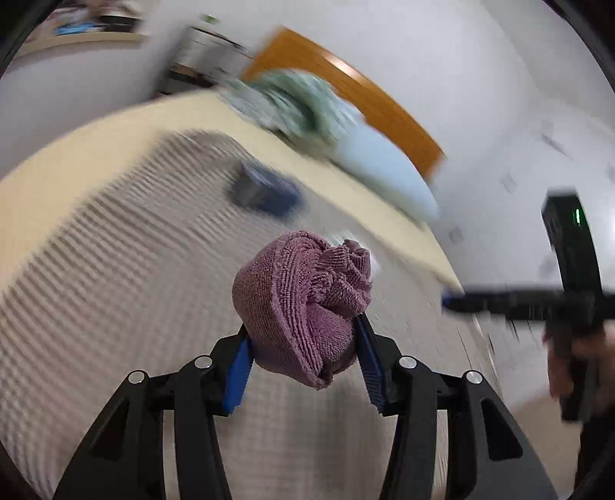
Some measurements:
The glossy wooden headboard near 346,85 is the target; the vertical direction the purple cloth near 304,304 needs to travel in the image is up.
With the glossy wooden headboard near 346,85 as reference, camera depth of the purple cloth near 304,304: closer.
